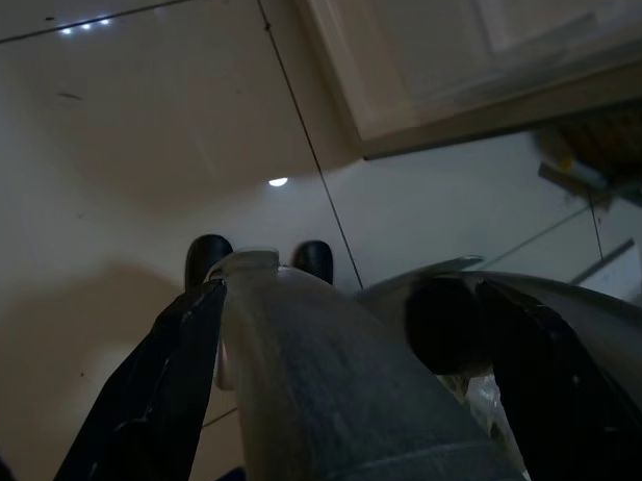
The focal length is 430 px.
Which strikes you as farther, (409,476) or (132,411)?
(409,476)

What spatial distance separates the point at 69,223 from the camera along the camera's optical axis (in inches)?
21.46

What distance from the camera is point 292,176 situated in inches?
25.35

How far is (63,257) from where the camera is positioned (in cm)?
54.5

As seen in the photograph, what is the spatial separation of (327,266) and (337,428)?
20.62 inches

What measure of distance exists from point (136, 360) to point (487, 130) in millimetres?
402

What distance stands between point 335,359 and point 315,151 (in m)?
0.541

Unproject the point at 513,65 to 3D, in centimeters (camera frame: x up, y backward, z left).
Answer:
(14.1, -34.0, -15.5)

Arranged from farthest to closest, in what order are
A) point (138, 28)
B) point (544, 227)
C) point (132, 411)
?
point (544, 227), point (138, 28), point (132, 411)

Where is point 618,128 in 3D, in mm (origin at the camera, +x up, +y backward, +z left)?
(196, -738, -521)

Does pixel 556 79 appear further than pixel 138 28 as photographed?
No

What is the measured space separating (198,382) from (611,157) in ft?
3.018

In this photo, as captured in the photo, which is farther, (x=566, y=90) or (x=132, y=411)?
(x=566, y=90)

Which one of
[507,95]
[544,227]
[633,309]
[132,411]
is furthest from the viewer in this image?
[544,227]

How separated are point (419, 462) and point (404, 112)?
452 mm

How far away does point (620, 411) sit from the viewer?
70mm

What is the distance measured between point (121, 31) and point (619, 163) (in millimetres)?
862

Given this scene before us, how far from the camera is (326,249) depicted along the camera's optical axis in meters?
0.650

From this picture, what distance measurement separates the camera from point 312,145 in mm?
649

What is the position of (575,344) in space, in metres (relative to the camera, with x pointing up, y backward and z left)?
(-0.020, -0.083, -0.050)

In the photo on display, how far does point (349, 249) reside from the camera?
2.249 feet

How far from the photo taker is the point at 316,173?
0.657 meters

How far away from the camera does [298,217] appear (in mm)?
651
